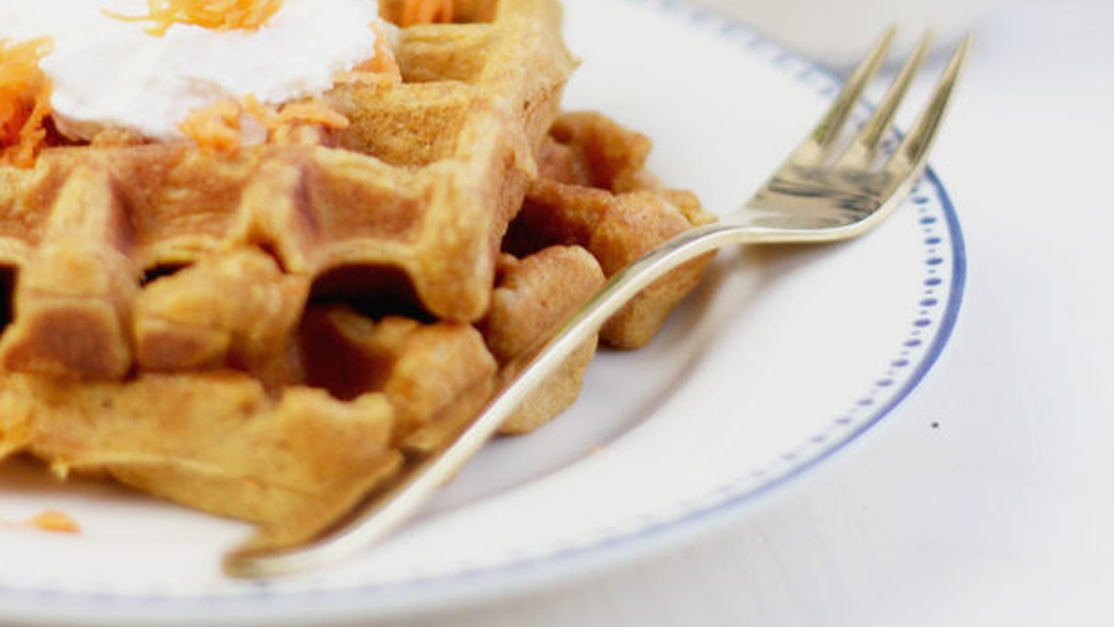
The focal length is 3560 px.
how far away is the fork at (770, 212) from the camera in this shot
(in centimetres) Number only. 53.9
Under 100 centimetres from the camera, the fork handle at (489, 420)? yes
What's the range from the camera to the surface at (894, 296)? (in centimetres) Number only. 51.6
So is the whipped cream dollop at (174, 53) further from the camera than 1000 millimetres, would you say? no
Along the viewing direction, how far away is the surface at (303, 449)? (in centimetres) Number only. 47.6
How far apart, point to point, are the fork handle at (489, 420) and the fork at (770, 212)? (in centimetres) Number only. 7.2
